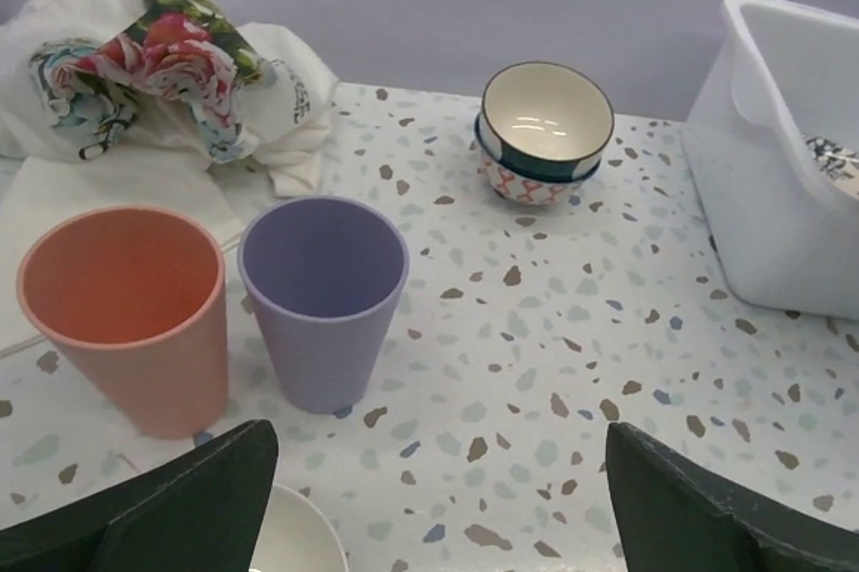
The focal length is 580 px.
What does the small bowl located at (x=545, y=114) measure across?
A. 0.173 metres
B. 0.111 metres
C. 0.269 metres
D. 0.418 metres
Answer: B.
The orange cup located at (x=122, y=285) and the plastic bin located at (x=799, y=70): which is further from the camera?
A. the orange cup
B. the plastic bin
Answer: B.
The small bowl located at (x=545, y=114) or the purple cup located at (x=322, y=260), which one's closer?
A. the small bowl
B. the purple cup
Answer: B.
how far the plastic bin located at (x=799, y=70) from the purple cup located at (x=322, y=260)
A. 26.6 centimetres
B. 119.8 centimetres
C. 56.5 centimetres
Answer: C.
